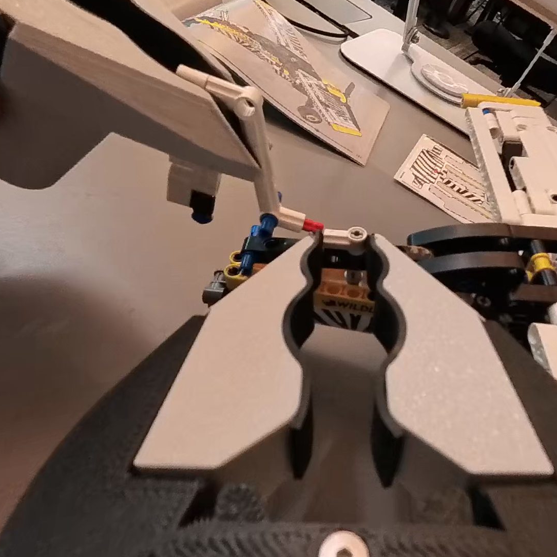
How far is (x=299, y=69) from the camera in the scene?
351 millimetres

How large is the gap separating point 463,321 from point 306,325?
0.129ft

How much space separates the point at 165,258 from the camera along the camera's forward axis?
212mm

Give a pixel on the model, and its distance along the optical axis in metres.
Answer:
(547, 186), 0.170 metres

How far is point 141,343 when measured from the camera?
18.2cm

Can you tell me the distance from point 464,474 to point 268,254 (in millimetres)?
111

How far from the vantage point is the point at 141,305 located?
0.632 ft

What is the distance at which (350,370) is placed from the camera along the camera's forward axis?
19.6 centimetres

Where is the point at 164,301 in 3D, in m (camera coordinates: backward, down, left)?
(-0.196, 0.010, 0.048)

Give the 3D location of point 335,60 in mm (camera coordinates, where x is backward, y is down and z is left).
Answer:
(-420, -226, -63)

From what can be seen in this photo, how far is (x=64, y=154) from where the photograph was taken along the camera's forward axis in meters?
0.126

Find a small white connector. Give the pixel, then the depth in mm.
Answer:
[349,236], 146 mm

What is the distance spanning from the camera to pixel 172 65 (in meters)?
0.130

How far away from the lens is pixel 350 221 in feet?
0.873
